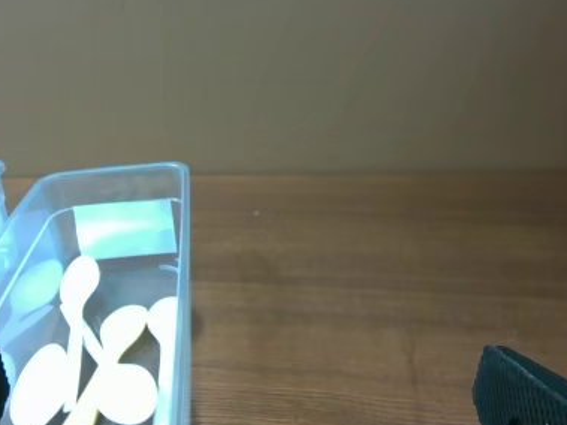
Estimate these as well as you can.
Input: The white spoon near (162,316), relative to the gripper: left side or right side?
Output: left
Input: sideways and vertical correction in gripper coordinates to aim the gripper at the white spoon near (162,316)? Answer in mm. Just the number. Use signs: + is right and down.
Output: (-62, 176)
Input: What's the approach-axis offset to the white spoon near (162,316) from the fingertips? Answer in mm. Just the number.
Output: 229
